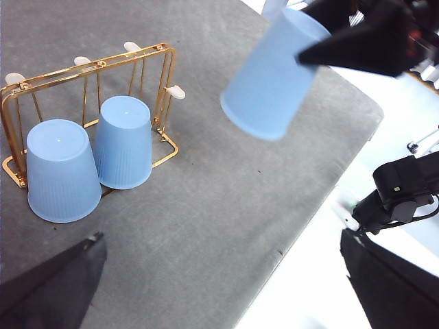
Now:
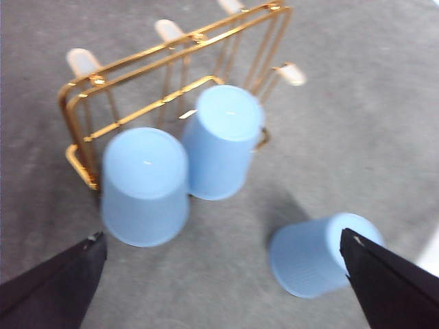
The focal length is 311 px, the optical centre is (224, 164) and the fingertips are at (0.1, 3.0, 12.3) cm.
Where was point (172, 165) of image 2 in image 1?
[78, 141]
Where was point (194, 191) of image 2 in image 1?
[104, 180]
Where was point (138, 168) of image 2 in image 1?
[51, 142]
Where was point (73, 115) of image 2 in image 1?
[6, 109]
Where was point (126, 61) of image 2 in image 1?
[47, 75]
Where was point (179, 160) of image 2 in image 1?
[83, 139]
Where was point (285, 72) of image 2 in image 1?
[171, 90]
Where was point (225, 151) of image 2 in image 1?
[124, 139]
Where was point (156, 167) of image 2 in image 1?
[65, 142]
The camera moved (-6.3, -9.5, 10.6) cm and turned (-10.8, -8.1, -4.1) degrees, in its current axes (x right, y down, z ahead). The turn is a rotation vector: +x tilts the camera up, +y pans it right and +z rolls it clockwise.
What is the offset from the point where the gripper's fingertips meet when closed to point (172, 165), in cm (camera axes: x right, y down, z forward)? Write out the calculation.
In image 1: (78, 141)
Lens distortion: small
Without the rotation = (78, 141) rotated by (10.8, 8.1, 4.1) degrees = (129, 75)
Disparity in y = 75 - 165 = -90 px
Pixels from centre = 75 - 164 = -89 px
Depth = (focal length * move down - pixels from centre * move ahead) / disparity = (311 * (-9.5) - (-89) * 10.6) / (-90) = (-2954.5 - (-943.4)) / (-90) = -2011.1 / (-90) = 22.3 cm
Right of the camera = (x - centre x) * depth / focal length = (172 - 224) * 22.3 / 311 = -3.7 cm
Down from the camera = (y - centre y) * depth / focal length = (165 - 164) * 22.3 / 311 = 0.1 cm
Offset = (right, down, depth) - fingertips = (-3.7, 0.1, 22.3) - (0.1, 3.0, 12.3) = (-3.8, -2.9, 10.0) cm
Between the fingers? no
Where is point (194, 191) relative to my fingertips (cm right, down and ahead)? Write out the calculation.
In image 1: (104, 180)
Lens distortion: small
Without the rotation = (104, 180) rotated by (10.8, 8.1, 4.1) degrees = (153, 115)
Disparity in y = 115 - 191 = -76 px
Pixels from centre = 115 - 164 = -49 px
Depth = (focal length * move down - pixels from centre * move ahead) / disparity = (311 * (-9.5) - (-49) * 10.6) / (-76) = (-2954.5 - (-519.4)) / (-76) = -2435.1 / (-76) = 32.0 cm
Right of the camera = (x - centre x) * depth / focal length = (194 - 224) * 32.0 / 311 = -3.1 cm
Down from the camera = (y - centre y) * depth / focal length = (191 - 164) * 32.0 / 311 = 2.8 cm
Offset = (right, down, depth) - fingertips = (-3.1, 2.8, 32.0) - (0.1, 3.0, 12.3) = (-3.2, -0.2, 19.7) cm
Between the fingers? no
